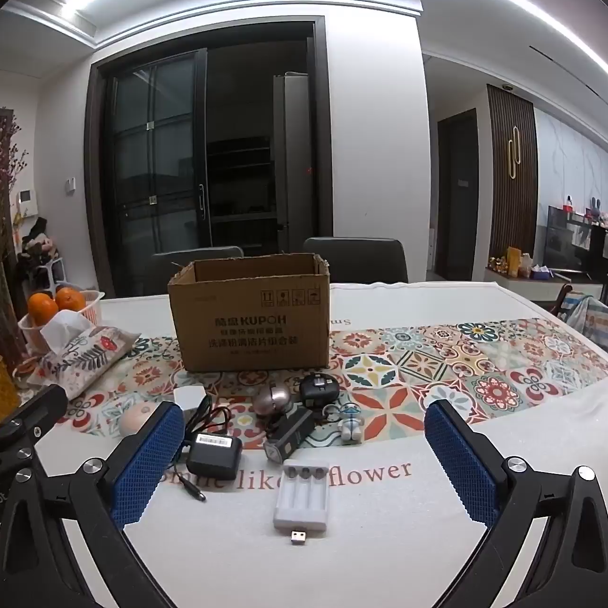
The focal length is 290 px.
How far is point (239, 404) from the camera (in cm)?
37.2
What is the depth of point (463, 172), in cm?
270.4
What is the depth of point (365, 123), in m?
1.304
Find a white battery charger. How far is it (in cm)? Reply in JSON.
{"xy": [302, 498], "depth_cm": 23.3}
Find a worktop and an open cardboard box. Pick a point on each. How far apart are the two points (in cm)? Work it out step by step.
Worktop: at (392, 538), depth ≈ 19.2 cm
Open cardboard box: at (251, 319), depth ≈ 39.8 cm
Difference across the image ≈ 24.2 cm
Depth difference = 39.8 − 19.2 = 20.6 cm
Total distance = √(difference across the image² + depth difference²) = √(24.2² + 20.6²) = 31.8 cm
